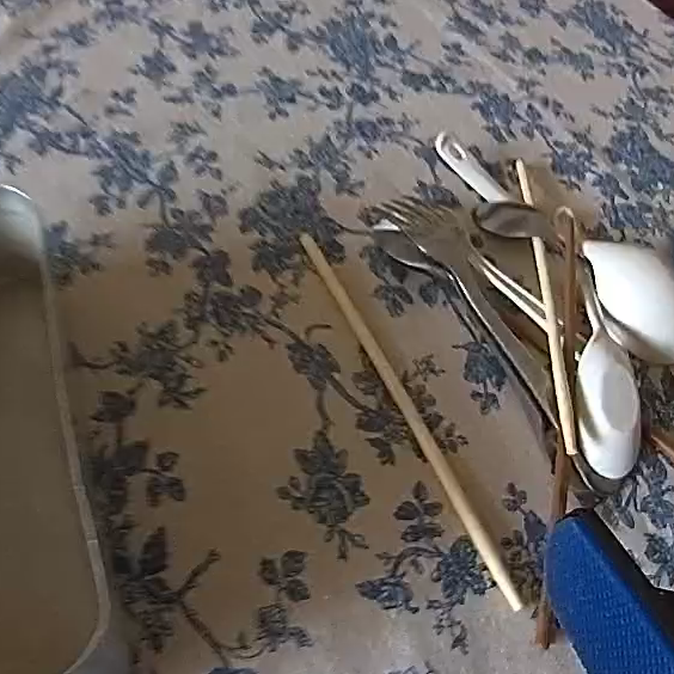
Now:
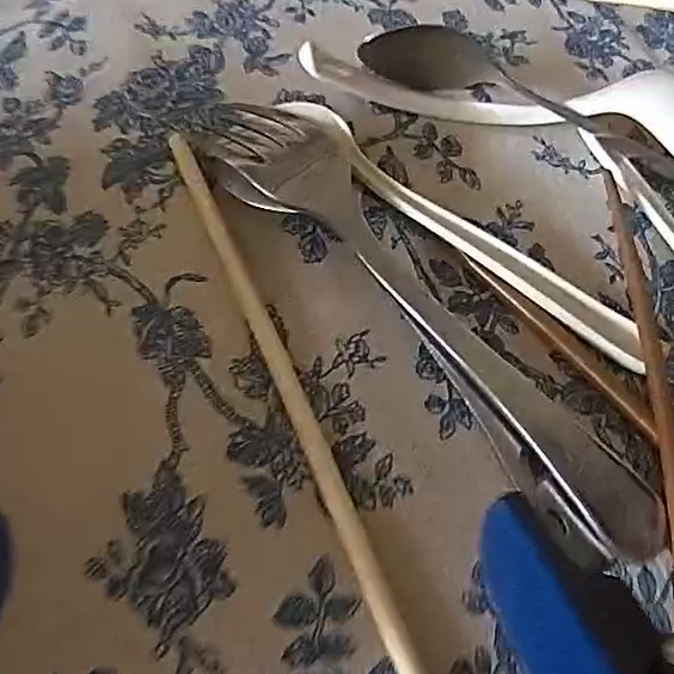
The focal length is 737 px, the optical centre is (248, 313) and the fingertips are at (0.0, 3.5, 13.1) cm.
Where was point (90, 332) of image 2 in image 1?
[262, 359]
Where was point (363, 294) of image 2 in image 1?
[428, 334]
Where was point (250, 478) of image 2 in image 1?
[371, 439]
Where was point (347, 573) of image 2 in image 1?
[437, 489]
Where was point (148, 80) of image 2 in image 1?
[272, 199]
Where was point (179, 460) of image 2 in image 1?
[328, 430]
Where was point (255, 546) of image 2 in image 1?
[378, 476]
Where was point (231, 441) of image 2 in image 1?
[358, 418]
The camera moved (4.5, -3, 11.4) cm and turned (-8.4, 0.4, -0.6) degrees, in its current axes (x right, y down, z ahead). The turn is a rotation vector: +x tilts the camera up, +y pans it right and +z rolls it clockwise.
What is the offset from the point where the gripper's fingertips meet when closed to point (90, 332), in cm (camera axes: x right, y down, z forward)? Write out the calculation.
In image 1: (262, 359)
Lens distortion: small
Without the rotation = (262, 359) rotated by (8.4, -0.4, 0.6) degrees = (257, 251)
Parallax in x = 257 - 90 = 167 px
Pixels from centre = 257 - 248 = 9 px
Depth = (focal length * move right - pixels from centre * move ahead) / parallax = (737 * 4.5 - 9 * 11.4) / 167 = (3316.5 - 102.6) / 167 = 3213.9 / 167 = 19.2 cm
Right of the camera = (x - centre x) * depth / focal length = (90 - 248) * 19.2 / 737 = -4.1 cm
Down from the camera = (y - centre y) * depth / focal length = (332 - 313) * 19.2 / 737 = 0.5 cm
Offset = (right, down, depth) - fingertips = (-4.1, 0.5, 19.2) - (0.0, 3.5, 13.1) = (-4.1, -3.0, 6.1) cm
Would the fingertips close on that exact spot? no
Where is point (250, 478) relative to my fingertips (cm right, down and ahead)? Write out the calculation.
In image 1: (371, 439)
Lens distortion: small
Without the rotation = (371, 439) rotated by (8.4, -0.4, 0.6) degrees = (363, 331)
Parallax in y = 331 - 478 = -147 px
Pixels from centre = 331 - 313 = 18 px
Depth = (focal length * move down - pixels from centre * move ahead) / parallax = (737 * (-3) - 18 * 11.4) / (-147) = (-2211 - 205.2) / (-147) = -2416.2 / (-147) = 16.4 cm
Right of the camera = (x - centre x) * depth / focal length = (250 - 248) * 16.4 / 737 = 0.0 cm
Down from the camera = (y - centre y) * depth / focal length = (478 - 313) * 16.4 / 737 = 3.7 cm
Offset = (right, down, depth) - fingertips = (0.0, 3.7, 16.4) - (0.0, 3.5, 13.1) = (0.0, 0.2, 3.3) cm
Would the fingertips close on that exact spot? no
